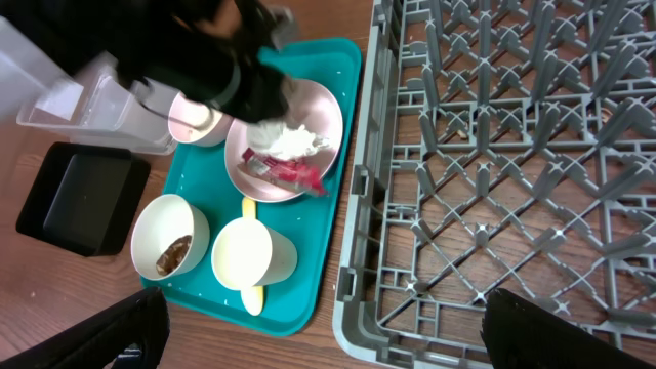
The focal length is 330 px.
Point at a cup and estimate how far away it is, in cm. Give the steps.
Position in the image: (253, 252)
Edges: (246, 218), (259, 285)
Span in pixels = √((259 - 246)² + (285 - 218)²) = 68 px
Actual span ≈ 7.3 cm
Distance from the camera = focal length × actual span / span in pixels = 330 × 7.3 / 68 = 35.4 cm
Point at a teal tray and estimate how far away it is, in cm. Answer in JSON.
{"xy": [324, 60], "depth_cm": 49.9}
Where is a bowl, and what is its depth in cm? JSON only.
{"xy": [171, 219], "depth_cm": 50.2}
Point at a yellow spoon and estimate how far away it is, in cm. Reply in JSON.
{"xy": [256, 295], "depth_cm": 41.9}
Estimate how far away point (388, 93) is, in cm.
37.9
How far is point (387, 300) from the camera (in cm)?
35.3
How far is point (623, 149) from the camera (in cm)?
30.9
